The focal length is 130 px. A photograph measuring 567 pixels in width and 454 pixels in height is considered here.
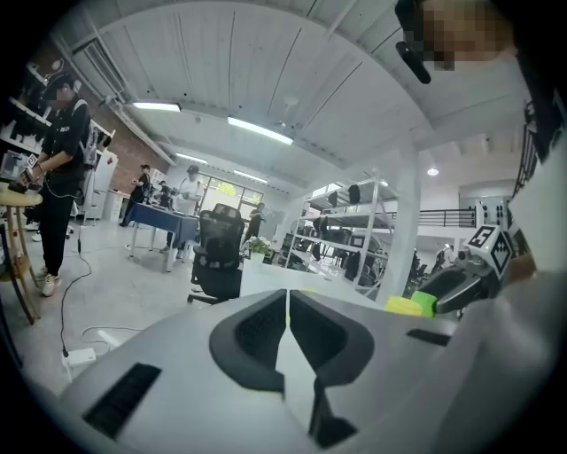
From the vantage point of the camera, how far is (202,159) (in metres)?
3.70

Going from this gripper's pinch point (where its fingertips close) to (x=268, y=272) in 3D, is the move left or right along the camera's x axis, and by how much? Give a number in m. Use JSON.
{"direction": "left", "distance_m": 0.087}

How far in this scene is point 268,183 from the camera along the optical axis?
14.997 feet

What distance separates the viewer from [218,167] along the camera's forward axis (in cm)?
432.5

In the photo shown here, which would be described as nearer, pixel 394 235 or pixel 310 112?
pixel 394 235

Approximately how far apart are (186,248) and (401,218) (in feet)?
10.56

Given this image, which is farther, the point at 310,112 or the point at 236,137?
the point at 236,137

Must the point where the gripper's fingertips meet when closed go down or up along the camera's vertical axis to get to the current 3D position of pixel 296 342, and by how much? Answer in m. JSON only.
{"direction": "down", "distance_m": 0.172}

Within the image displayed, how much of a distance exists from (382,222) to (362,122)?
1.56 m

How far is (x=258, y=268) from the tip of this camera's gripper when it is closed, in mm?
563

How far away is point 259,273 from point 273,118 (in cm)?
261.9

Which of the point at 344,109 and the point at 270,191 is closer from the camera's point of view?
the point at 344,109

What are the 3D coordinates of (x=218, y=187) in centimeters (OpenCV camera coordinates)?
(-236.6, -136.4, 435.2)

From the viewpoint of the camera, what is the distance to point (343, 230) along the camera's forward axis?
1858 mm

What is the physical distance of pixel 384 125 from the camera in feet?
4.83

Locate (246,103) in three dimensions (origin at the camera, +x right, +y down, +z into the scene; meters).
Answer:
(-0.655, -2.081, 1.751)

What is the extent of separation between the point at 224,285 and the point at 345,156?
311.6cm

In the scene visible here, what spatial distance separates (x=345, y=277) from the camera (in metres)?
1.67

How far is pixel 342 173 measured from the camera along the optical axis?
2.92 m

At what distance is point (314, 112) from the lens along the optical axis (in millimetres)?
1712

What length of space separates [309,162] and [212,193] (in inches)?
134.35

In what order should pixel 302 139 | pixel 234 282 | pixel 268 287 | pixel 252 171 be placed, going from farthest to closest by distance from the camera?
pixel 252 171, pixel 302 139, pixel 234 282, pixel 268 287

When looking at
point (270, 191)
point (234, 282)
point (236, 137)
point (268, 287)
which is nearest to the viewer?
point (268, 287)

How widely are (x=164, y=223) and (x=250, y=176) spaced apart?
10.760ft

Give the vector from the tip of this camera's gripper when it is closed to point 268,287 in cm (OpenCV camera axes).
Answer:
(-6.6, 16.5, 33.7)

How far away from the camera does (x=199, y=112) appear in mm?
1795

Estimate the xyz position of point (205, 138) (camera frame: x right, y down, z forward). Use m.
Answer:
(-2.208, -2.406, 2.981)
